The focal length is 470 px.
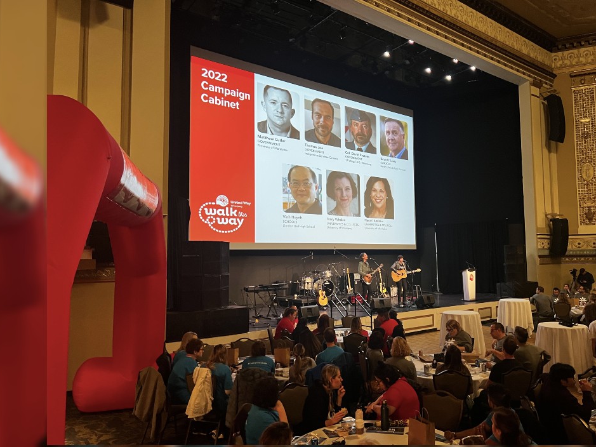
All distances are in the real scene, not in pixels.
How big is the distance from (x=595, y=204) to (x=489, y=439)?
10.7 m

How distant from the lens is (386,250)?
13651mm

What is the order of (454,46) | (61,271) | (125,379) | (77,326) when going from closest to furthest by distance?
1. (61,271)
2. (125,379)
3. (77,326)
4. (454,46)

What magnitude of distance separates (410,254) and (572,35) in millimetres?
7330

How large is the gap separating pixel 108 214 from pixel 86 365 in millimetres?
2261

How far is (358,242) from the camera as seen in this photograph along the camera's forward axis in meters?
11.4

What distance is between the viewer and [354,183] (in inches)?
443

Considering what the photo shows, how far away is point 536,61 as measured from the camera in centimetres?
1119

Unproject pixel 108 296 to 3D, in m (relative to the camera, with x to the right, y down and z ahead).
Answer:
(-2.35, 0.91, 6.19)

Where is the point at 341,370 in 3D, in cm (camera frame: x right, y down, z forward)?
(43, 143, 458)

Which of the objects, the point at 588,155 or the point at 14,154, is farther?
the point at 588,155

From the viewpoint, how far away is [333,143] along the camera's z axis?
35.5ft

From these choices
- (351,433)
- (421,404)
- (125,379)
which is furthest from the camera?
(125,379)

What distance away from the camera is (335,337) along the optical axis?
194 inches

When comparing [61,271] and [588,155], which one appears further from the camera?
[588,155]

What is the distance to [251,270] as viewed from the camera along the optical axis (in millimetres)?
11606

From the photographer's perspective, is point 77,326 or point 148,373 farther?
point 77,326

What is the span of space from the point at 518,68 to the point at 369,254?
614 centimetres

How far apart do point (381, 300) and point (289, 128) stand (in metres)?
4.02

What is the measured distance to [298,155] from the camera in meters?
10.1

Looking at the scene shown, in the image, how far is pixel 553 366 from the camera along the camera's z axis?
345 cm

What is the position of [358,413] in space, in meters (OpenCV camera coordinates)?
(0.42, 1.31, 3.22)

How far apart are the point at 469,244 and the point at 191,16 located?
927cm
